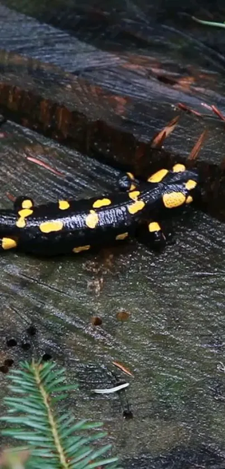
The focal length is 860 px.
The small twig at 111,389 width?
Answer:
0.2 centimeters
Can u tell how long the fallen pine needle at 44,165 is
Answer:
1.9 centimeters
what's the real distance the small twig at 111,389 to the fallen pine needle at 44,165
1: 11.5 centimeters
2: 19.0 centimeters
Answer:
1
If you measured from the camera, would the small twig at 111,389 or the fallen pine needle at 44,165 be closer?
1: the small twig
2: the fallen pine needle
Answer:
1
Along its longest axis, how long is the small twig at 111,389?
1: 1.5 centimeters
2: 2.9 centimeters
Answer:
1
